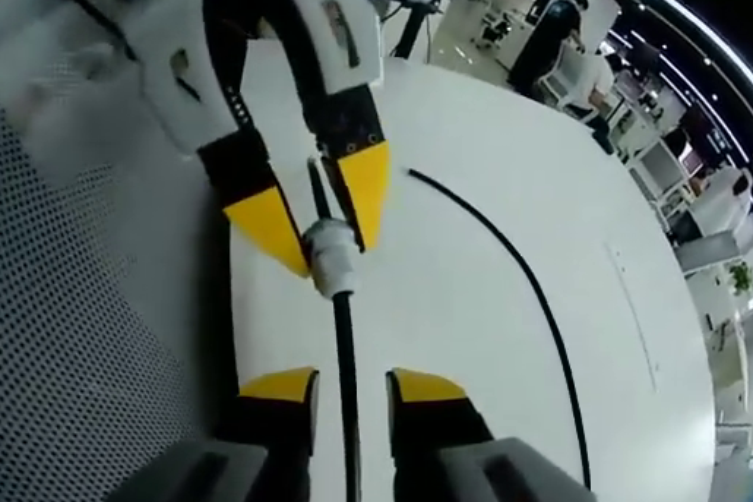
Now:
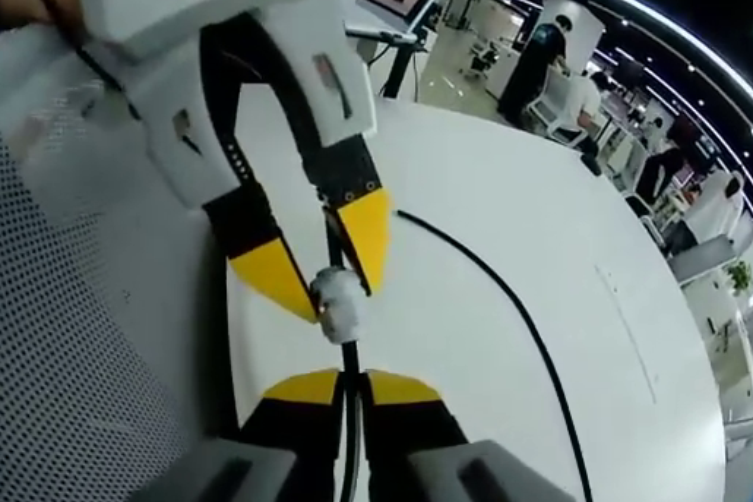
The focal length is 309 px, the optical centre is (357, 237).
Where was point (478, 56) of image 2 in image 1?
[491, 26]
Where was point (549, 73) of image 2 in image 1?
[562, 48]
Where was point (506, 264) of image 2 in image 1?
[518, 232]
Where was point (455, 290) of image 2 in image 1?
[467, 255]
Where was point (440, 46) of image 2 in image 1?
[452, 14]
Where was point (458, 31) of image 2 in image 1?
[470, 0]
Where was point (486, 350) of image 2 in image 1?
[496, 320]
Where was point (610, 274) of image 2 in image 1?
[619, 254]
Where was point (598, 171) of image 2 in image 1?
[610, 150]
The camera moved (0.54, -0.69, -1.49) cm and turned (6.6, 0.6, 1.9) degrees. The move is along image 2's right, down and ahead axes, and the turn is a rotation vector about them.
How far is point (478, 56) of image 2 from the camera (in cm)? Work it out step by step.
Same point in image 1: (491, 26)
Lens distortion: too large to triangulate
Depth: about 341.6 cm
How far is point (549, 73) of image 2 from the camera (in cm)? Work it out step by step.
Same point in image 1: (562, 48)
Lens distortion: too large to triangulate
Depth: about 196.2 cm
